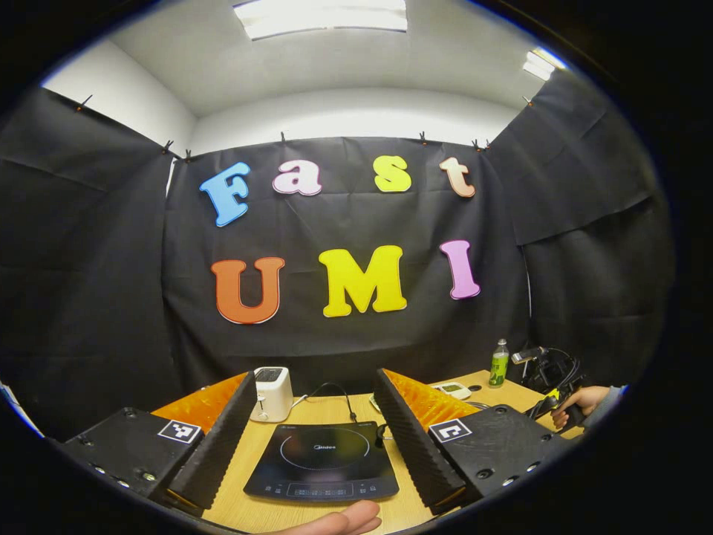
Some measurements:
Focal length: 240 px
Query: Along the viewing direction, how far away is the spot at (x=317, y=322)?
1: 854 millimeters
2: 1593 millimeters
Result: 1
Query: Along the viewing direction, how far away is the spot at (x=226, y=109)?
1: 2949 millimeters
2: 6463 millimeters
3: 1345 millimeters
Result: 3
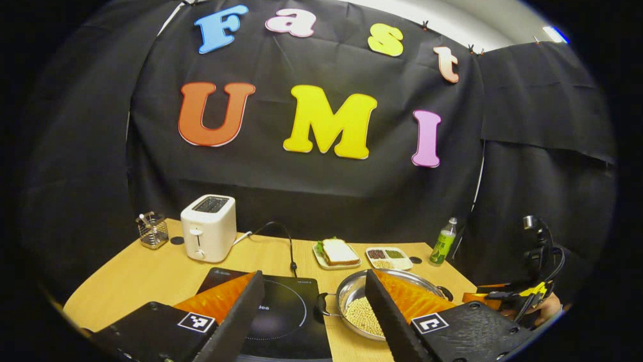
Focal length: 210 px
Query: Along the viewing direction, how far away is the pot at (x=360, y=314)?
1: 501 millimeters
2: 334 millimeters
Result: 2
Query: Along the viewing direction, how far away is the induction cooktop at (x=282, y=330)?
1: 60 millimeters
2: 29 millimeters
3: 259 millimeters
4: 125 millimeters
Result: 3
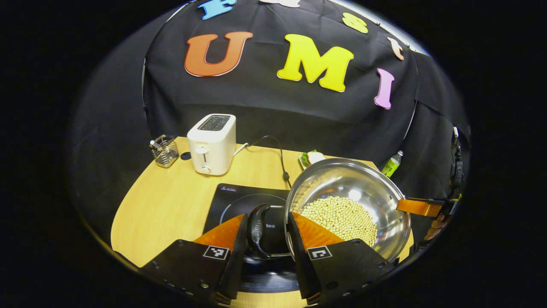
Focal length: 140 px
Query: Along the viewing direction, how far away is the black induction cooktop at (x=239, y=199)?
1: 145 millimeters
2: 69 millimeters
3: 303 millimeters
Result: 3
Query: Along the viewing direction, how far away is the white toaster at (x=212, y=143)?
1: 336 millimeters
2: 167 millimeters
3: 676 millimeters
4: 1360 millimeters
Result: 1
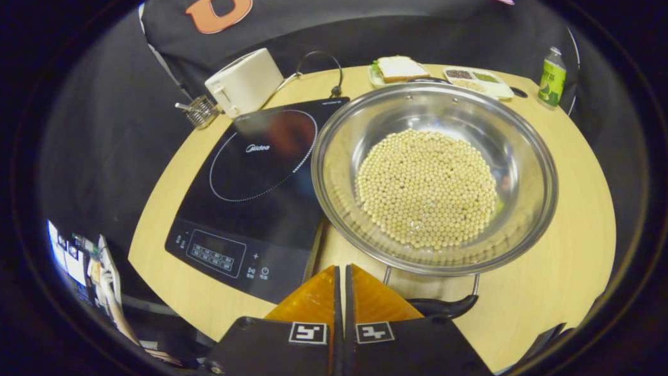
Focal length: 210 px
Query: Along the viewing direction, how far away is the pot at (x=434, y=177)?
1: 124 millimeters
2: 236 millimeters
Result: 2
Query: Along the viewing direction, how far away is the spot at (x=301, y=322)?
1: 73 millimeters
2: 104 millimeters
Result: 1
